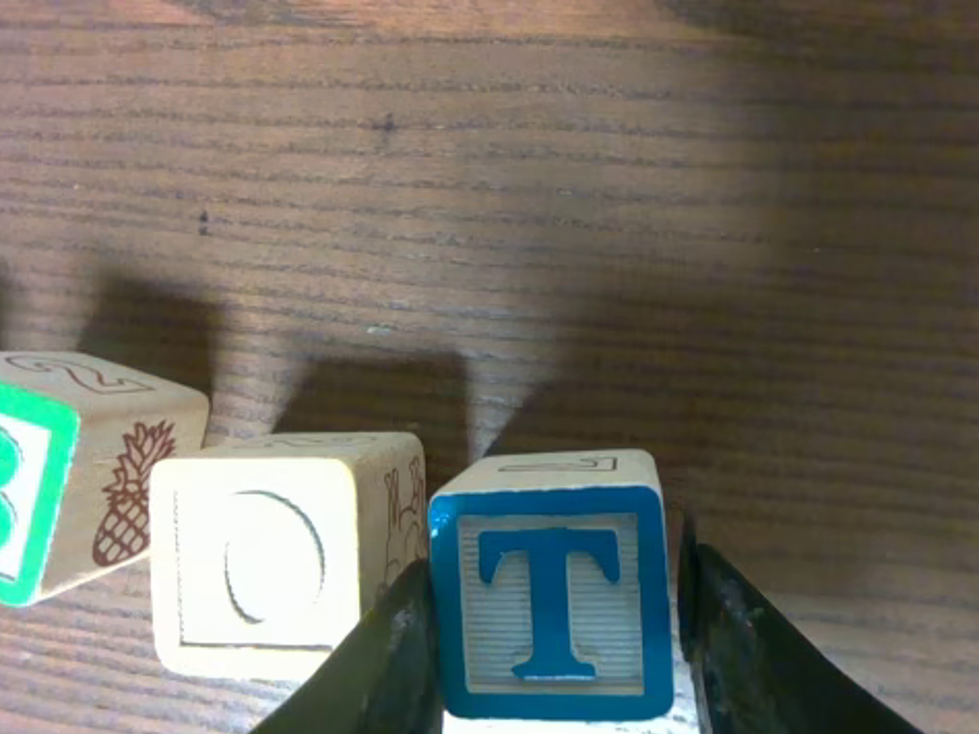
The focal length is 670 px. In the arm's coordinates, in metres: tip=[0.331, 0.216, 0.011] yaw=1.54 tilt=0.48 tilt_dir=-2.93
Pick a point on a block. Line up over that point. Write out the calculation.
Block: pixel (548, 520)
Going straight down, the gripper lands at: (547, 615)
Offset right in the image ≈ 0.002 m
Offset up in the image ≈ 0.016 m
Image right, in the arm's axes = (cos(yaw), sin(yaw)) = (cos(1.54), sin(1.54)) = (0.031, 1.000)
Image up, in the arm's axes = (-sin(yaw), cos(yaw)) = (-1.000, 0.031)
Move = offset right × image right + offset up × image up = 0.002 × (0.031, 1.000) + 0.016 × (-1.000, 0.031) = (-0.016, 0.002) m
Goal = tip + move = (0.331, 0.216) + (-0.016, 0.002) = (0.315, 0.218) m
Length of the move = √((-0.016)² + 0.002²) = 0.016 m
Lined up already (within 0.02 m)? 0.016 < 0.02, so yes
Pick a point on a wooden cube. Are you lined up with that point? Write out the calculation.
Wooden cube: pixel (34, 433)
Going straight down, the gripper lands at: (547, 615)
Offset right in the image ≈ -0.071 m
Offset up in the image ≈ 0.026 m
Image right, in the arm's axes = (cos(yaw), sin(yaw)) = (cos(1.54), sin(1.54)) = (0.031, 1.000)
Image up, in the arm's axes = (-sin(yaw), cos(yaw)) = (-1.000, 0.031)
Move = offset right × image right + offset up × image up = -0.071 × (0.031, 1.000) + 0.026 × (-1.000, 0.031) = (-0.028, -0.070) m
Goal = tip + move = (0.331, 0.216) + (-0.028, -0.070) = (0.303, 0.146) m
Length of the move = √((-0.028)² + (-0.070)²) = 0.075 m
Lined up (within 0.02 m)? 0.075 ≥ 0.02, so no
